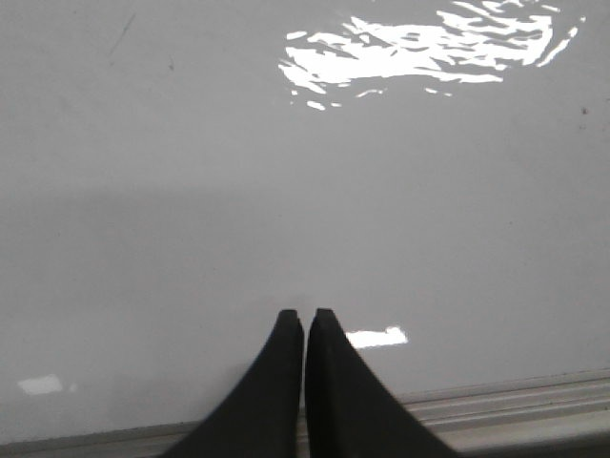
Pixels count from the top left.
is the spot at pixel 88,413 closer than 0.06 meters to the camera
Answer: no
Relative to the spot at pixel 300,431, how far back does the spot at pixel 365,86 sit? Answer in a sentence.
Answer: Along the depth axis, the spot at pixel 365,86 lies beyond the spot at pixel 300,431 by 0.063 meters.
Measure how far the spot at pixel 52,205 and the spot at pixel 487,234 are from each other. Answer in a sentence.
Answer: The spot at pixel 487,234 lies at a distance from the spot at pixel 52,205 of about 0.137 meters.
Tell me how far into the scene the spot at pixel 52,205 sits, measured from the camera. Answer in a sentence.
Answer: From the lens, the spot at pixel 52,205 is about 0.147 meters away.
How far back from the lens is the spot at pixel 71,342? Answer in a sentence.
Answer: The photo places the spot at pixel 71,342 at a depth of 0.141 meters.
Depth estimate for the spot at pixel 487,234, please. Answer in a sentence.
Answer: From the lens, the spot at pixel 487,234 is about 0.151 meters away.
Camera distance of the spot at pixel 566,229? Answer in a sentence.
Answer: The distance between the lens and the spot at pixel 566,229 is 0.156 meters.
